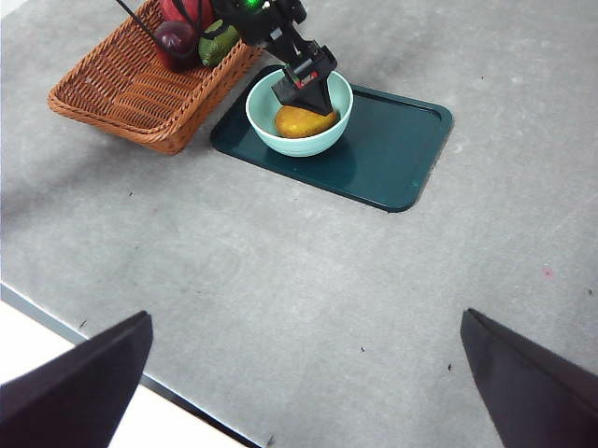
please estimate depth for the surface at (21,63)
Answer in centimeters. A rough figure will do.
66 centimeters
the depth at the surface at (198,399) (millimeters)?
365 millimeters
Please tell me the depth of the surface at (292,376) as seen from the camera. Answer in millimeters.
368 millimeters
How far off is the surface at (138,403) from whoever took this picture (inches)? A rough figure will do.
15 inches
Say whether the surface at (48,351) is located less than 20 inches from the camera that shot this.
Yes
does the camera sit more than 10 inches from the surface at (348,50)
Yes
